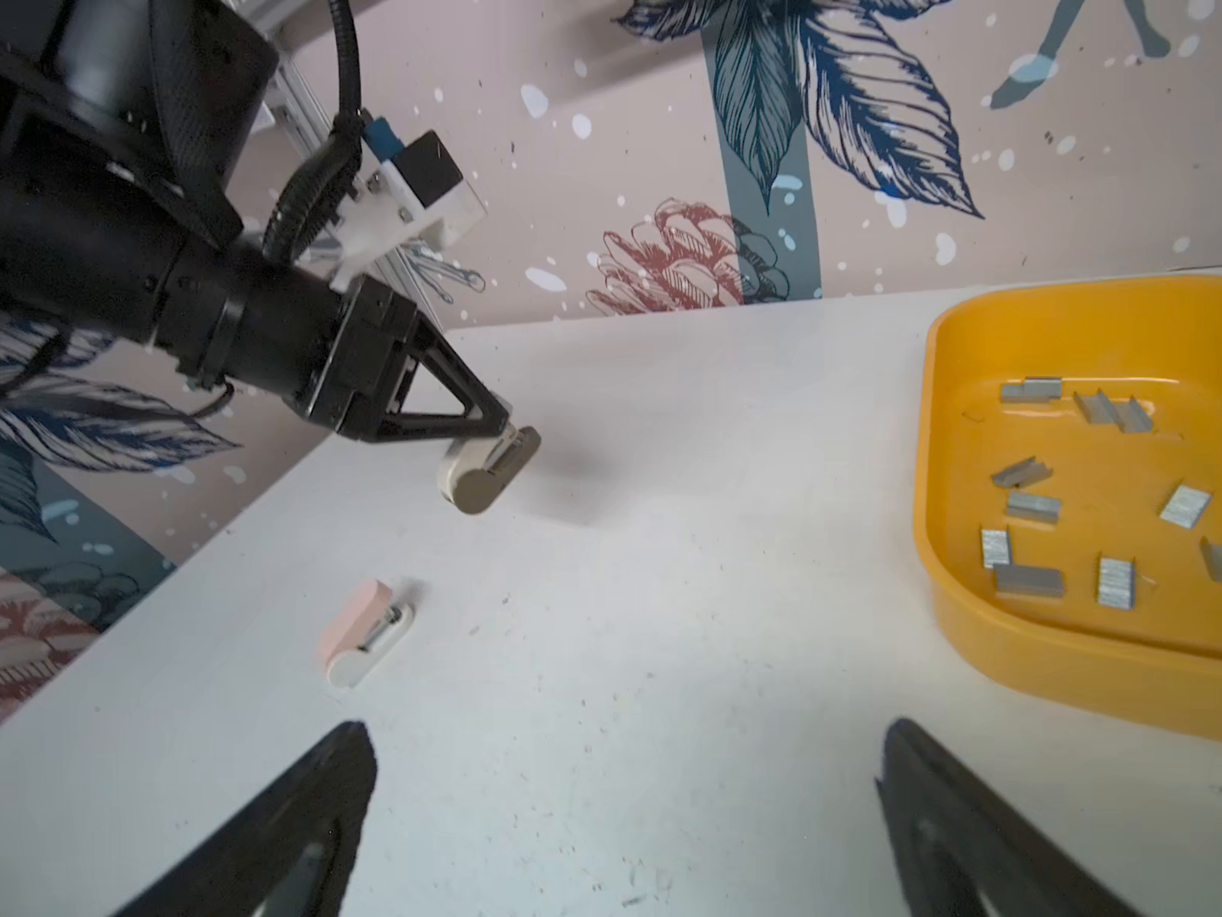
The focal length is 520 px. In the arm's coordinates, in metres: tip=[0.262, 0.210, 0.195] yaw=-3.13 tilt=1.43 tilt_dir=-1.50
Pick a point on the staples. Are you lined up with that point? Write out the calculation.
Staples: pixel (1187, 505)
Spot straight below the gripper: below the picture
Offset right in the picture ≈ 0.247 m
Offset up in the picture ≈ 0.148 m
Picture right, in the arm's axes = (cos(yaw), sin(yaw)) = (cos(-3.13), sin(-3.13)) = (-1.000, -0.012)
Picture up, in the arm's axes = (-sin(yaw), cos(yaw)) = (0.012, -1.000)
Move = offset right × picture right + offset up × picture up = 0.247 × (-1.000, -0.012) + 0.148 × (0.012, -1.000) = (-0.245, -0.151) m
New position = tip + move = (0.262, 0.210) + (-0.245, -0.151) = (0.017, 0.059) m
Length of the move = √((-0.245)² + (-0.151)²) = 0.288 m
Lined up (within 0.02 m)? 0.288 ≥ 0.02, so no
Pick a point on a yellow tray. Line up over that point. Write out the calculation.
Yellow tray: pixel (1126, 675)
Spot straight below the gripper: below the picture
Offset right in the picture ≈ 0.146 m
Offset up in the picture ≈ 0.056 m
Picture right, in the arm's axes = (cos(yaw), sin(yaw)) = (cos(-3.13), sin(-3.13)) = (-1.000, -0.012)
Picture up, in the arm's axes = (-sin(yaw), cos(yaw)) = (0.012, -1.000)
Move = offset right × picture right + offset up × picture up = 0.146 × (-1.000, -0.012) + 0.056 × (0.012, -1.000) = (-0.145, -0.058) m
New position = tip + move = (0.262, 0.210) + (-0.145, -0.058) = (0.117, 0.152) m
Length of the move = √((-0.145)² + (-0.058)²) = 0.156 m
Lined up to begin with (within 0.02 m)? 0.156 ≥ 0.02, so no
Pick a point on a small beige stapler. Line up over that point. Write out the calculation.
Small beige stapler: pixel (482, 476)
Spot straight below the gripper: below the picture
Offset right in the picture ≈ -0.107 m
Offset up in the picture ≈ 0.189 m
Picture right, in the arm's axes = (cos(yaw), sin(yaw)) = (cos(-3.13), sin(-3.13)) = (-1.000, -0.012)
Picture up, in the arm's axes = (-sin(yaw), cos(yaw)) = (0.012, -1.000)
Move = offset right × picture right + offset up × picture up = -0.107 × (-1.000, -0.012) + 0.189 × (0.012, -1.000) = (0.109, -0.188) m
New position = tip + move = (0.262, 0.210) + (0.109, -0.188) = (0.371, 0.022) m
Length of the move = √(0.109² + (-0.188)²) = 0.217 m
Lined up to begin with (within 0.02 m)? 0.217 ≥ 0.02, so no
